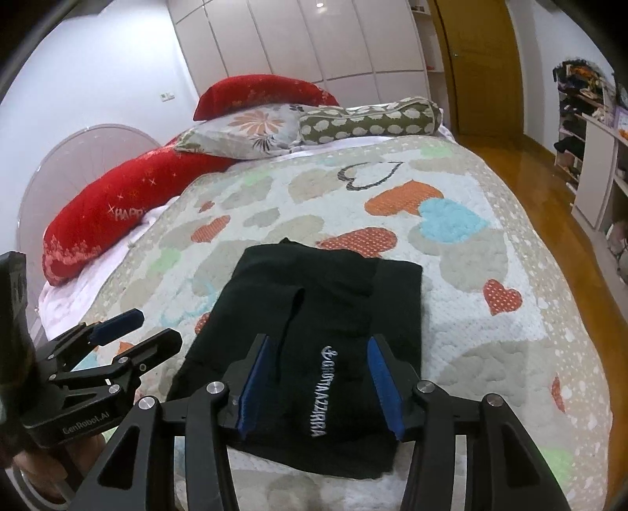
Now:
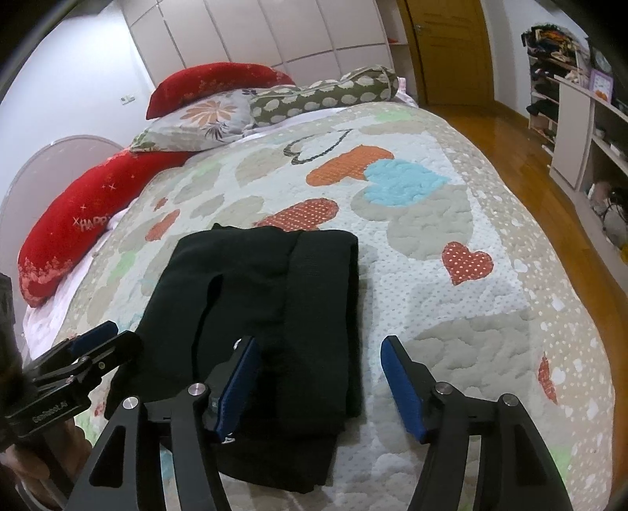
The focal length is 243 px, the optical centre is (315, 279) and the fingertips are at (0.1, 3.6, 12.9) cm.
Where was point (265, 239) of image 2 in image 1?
[349, 262]
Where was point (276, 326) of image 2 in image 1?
[360, 338]
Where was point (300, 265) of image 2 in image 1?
[381, 288]
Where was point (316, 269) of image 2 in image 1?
[396, 293]
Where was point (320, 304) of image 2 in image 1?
[399, 322]
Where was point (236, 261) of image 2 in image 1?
[318, 278]
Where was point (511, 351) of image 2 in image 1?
[531, 370]
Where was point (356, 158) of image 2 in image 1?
[409, 193]
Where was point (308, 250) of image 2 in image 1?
[387, 276]
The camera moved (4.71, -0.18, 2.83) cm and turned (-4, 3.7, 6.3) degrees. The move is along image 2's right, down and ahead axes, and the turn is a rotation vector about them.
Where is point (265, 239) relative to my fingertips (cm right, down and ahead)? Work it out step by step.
Same point in image 1: (349, 262)
Lens distortion: small
Corrected for the turn = (349, 262) rotated by (4, -3.7, -6.3) degrees = (330, 242)
Disparity in x = 330 - 265 = 65 px
Pixels from centre = 330 - 315 = 15 px
Depth = (focal length * move right - pixels from centre * move ahead) / disparity = (243 * 4.71 - 15 * 2.83) / 65 = (1144.53 - 42.45) / 65 = 1102.08 / 65 = 17.0 cm
Right of the camera = (x - centre x) * depth / focal length = (265 - 315) * 17.0 / 243 = -3.5 cm
Down from the camera = (y - centre y) * depth / focal length = (239 - 279) * 17.0 / 243 = -2.8 cm
From the fingertips = (right, down, depth) - fingertips = (-3.5, -2.8, 17.0) - (0.1, 3.6, 12.9) = (-3.6, -6.4, 4.1) cm
Would closing now pinch that exact spot? no
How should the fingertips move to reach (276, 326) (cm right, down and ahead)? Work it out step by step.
Same point in image 1: (360, 338)
Lens distortion: small
Corrected for the turn = (360, 338) rotated by (4, -3.7, -6.3) degrees = (349, 316)
Disparity in x = 349 - 276 = 73 px
Pixels from centre = 349 - 315 = 34 px
Depth = (focal length * move right - pixels from centre * move ahead) / disparity = (243 * 4.71 - 34 * 2.83) / 73 = (1144.53 - 96.22) / 73 = 1048.31 / 73 = 14.4 cm
Right of the camera = (x - centre x) * depth / focal length = (276 - 315) * 14.4 / 243 = -2.3 cm
Down from the camera = (y - centre y) * depth / focal length = (326 - 279) * 14.4 / 243 = 2.8 cm
From the fingertips = (right, down, depth) - fingertips = (-2.3, 2.8, 14.4) - (0.1, 3.6, 12.9) = (-2.4, -0.8, 1.5) cm
Would closing now pinch that exact spot? maybe
